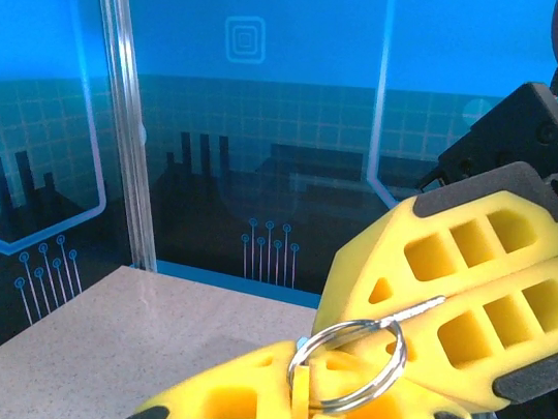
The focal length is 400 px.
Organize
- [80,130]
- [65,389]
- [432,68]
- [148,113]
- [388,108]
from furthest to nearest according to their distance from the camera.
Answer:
[148,113] → [80,130] → [388,108] → [432,68] → [65,389]

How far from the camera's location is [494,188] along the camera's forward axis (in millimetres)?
100

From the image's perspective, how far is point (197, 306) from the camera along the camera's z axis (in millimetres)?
769

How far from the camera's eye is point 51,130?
2.285 feet

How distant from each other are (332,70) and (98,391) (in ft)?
2.00

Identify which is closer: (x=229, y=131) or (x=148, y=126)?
(x=229, y=131)

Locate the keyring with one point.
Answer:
[402, 359]

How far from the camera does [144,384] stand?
585 millimetres

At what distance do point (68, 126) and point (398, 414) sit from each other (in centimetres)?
79.2

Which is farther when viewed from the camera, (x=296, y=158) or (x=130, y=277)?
(x=130, y=277)

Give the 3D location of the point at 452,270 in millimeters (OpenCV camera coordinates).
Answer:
(40, 14, 92)

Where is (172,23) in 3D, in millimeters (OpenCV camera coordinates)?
(-196, -341, 750)

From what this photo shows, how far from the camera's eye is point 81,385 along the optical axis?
582 mm

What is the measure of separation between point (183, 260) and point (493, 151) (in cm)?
86.8

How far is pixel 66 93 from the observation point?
0.71 meters

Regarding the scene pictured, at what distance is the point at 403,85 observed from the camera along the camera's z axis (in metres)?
0.64

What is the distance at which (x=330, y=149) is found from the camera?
72.2cm

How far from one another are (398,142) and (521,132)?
1.885 ft
